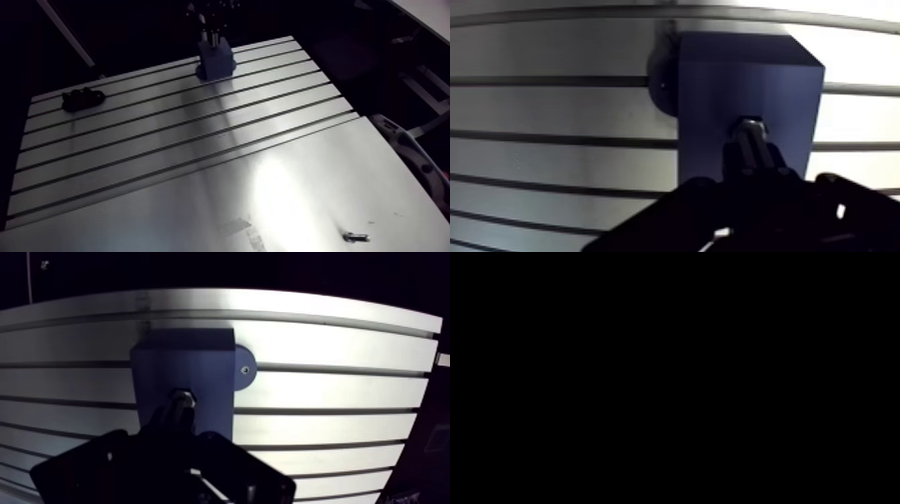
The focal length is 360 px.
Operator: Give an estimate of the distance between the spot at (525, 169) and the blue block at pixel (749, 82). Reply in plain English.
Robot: My estimate is 21.3 cm.
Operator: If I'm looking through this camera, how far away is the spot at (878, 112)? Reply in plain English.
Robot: 25.0 cm, roughly.
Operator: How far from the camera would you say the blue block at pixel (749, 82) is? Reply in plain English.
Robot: 17.2 cm.
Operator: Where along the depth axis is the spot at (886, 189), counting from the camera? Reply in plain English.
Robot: Close to 28.8 cm.
